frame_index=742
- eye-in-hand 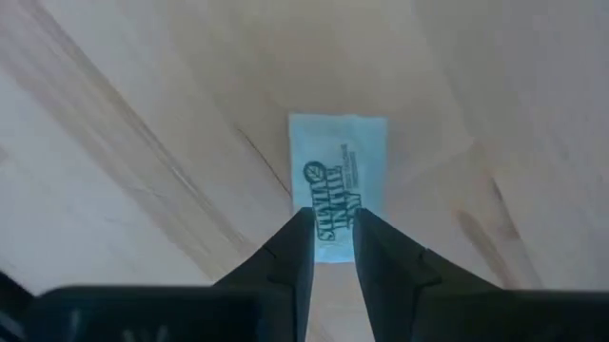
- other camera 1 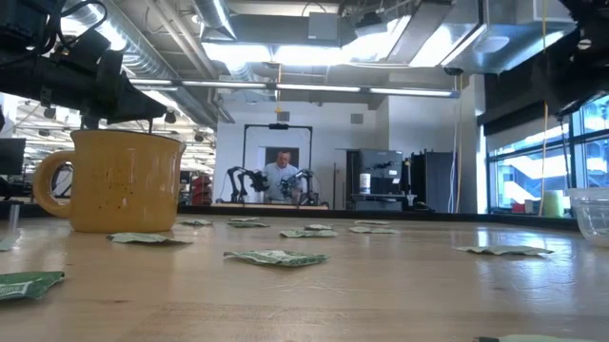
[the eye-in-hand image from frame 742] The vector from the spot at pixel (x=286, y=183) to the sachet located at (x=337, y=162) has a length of two centimetres.
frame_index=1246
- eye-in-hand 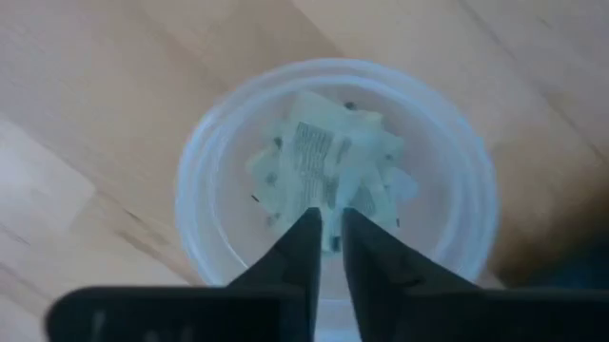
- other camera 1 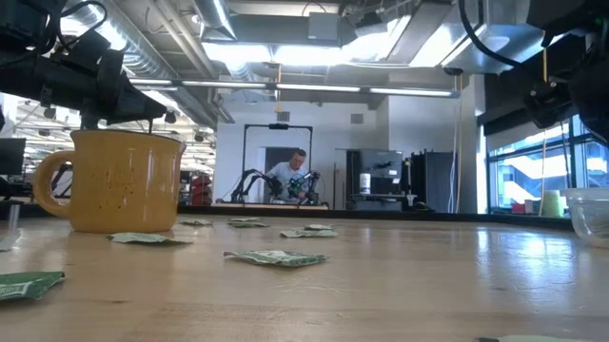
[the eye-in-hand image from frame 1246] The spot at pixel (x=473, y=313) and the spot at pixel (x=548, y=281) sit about fourteen centimetres from each other.
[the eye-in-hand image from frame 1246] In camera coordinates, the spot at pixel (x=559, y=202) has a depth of fourteen centimetres.
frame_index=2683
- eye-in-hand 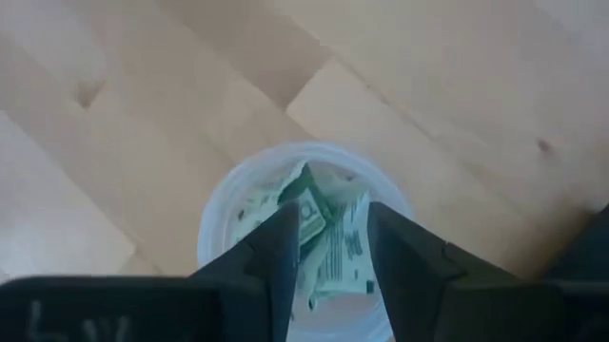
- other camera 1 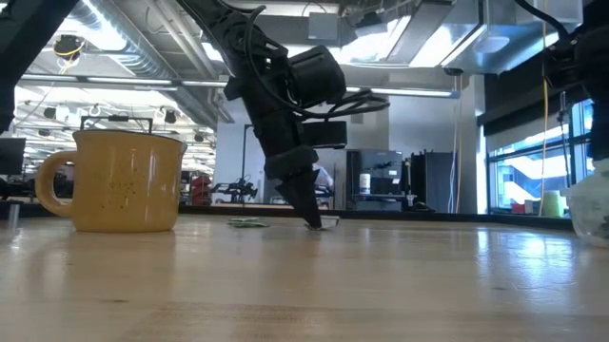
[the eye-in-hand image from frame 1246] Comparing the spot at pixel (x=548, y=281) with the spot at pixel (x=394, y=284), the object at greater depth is the spot at pixel (x=548, y=281).
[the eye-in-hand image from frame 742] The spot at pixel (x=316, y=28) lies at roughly nine centimetres from the camera.
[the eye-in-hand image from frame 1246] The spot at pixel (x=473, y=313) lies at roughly four centimetres from the camera.
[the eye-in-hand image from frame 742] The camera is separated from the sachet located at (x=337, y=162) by eleven centimetres.
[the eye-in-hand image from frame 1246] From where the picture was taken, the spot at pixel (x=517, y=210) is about fifteen centimetres away.
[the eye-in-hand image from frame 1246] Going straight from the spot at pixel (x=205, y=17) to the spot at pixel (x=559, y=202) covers eighteen centimetres.
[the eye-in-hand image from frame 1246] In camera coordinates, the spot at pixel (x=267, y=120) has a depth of fourteen centimetres.
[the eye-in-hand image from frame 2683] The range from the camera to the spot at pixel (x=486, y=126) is eighteen centimetres.
